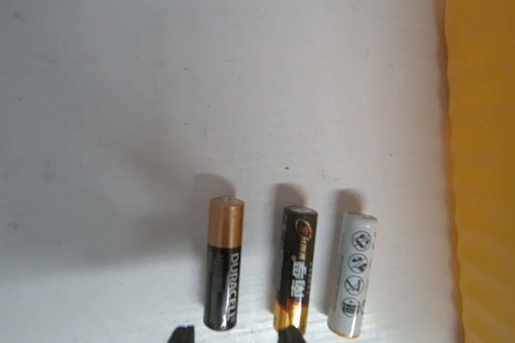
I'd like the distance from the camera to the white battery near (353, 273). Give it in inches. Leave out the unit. 5.0
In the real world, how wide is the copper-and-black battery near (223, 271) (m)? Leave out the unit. 0.013
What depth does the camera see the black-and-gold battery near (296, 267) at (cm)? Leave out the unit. 12.3
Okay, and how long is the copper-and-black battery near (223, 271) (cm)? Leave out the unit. 5.1
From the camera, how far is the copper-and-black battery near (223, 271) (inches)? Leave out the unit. 4.7
